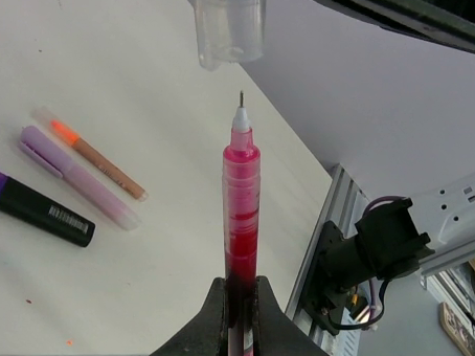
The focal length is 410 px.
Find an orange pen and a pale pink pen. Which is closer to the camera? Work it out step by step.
Orange pen: pixel (45, 117), depth ≈ 36.3 cm
Pale pink pen: pixel (36, 145), depth ≈ 32.5 cm
Depths: 32.5 < 36.3
Answer: pale pink pen
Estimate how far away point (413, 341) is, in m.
0.696
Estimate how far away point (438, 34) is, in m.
0.095
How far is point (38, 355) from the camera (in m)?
0.271
